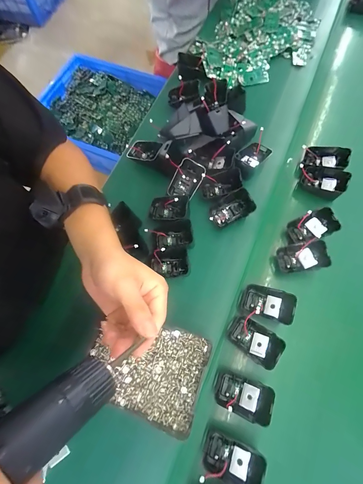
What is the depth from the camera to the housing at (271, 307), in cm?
35.2
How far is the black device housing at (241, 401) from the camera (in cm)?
31.8
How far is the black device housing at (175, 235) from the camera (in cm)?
40.5
